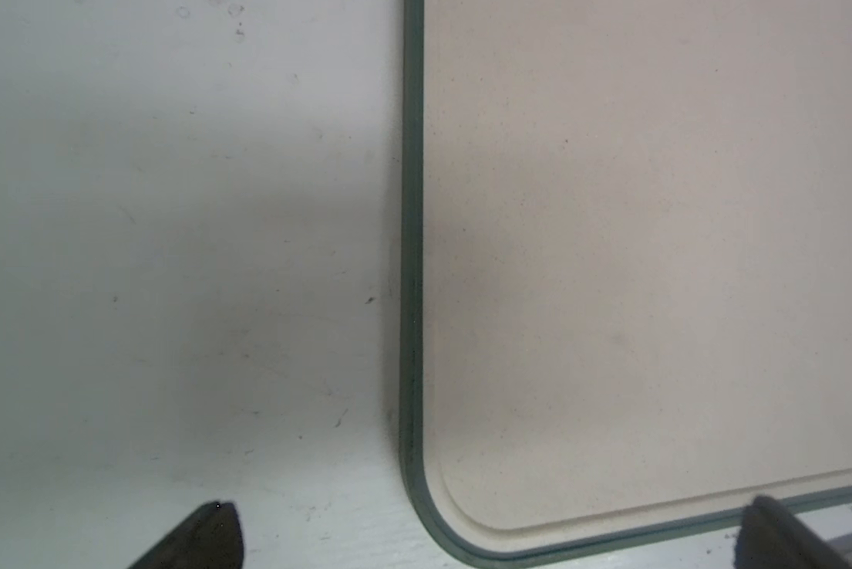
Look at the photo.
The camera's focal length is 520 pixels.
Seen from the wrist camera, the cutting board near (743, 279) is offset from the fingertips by 0.105 metres right.
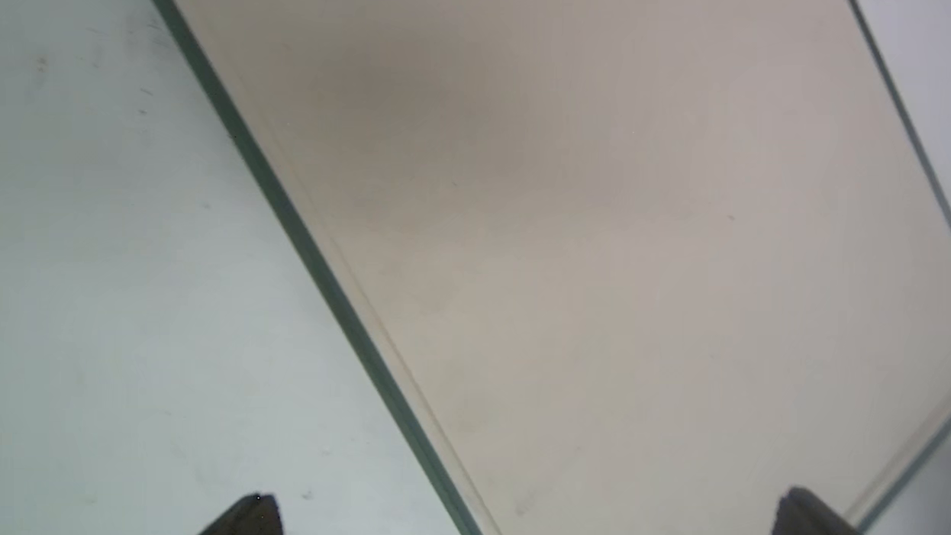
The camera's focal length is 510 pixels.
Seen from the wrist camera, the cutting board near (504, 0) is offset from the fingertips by 0.011 metres left.
